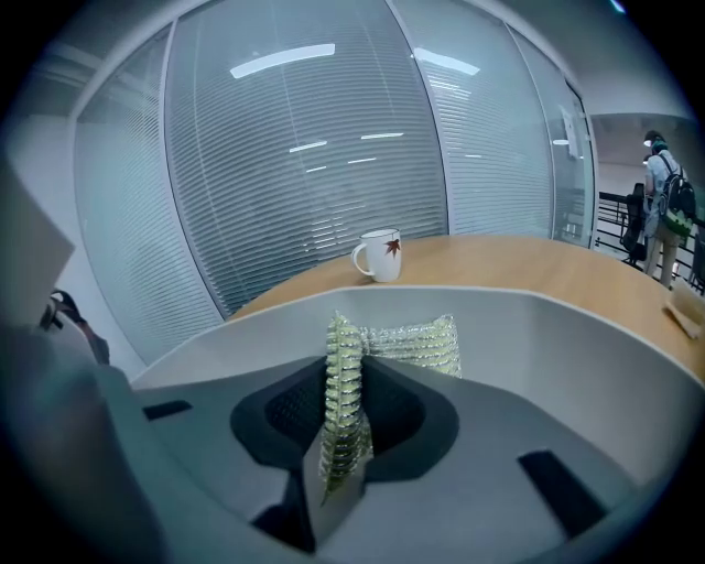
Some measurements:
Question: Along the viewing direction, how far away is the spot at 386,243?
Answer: Roughly 28.6 cm.

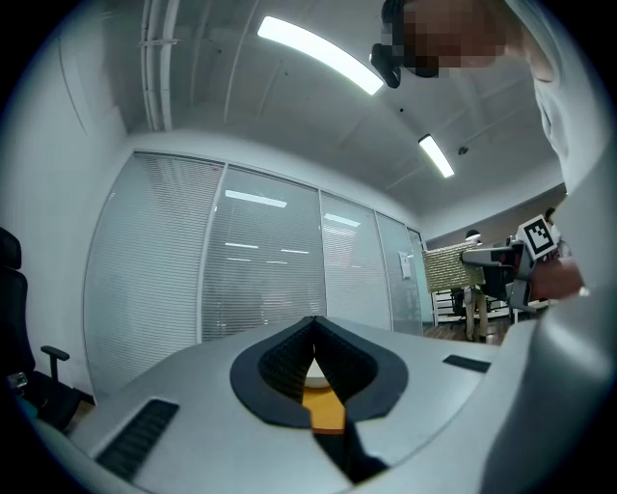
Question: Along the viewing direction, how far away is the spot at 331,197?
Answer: Roughly 184.6 cm.

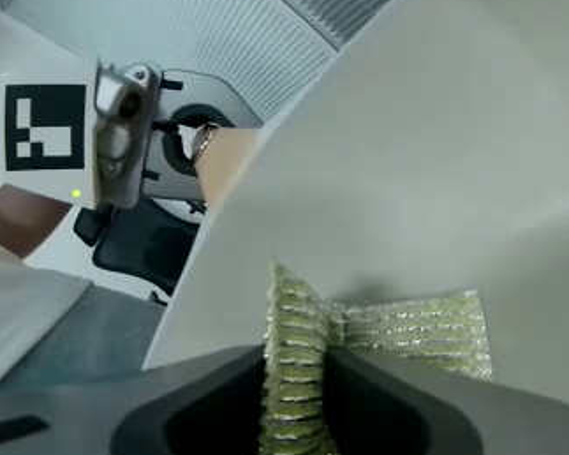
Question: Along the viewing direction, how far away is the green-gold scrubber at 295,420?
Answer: Roughly 8.7 cm.

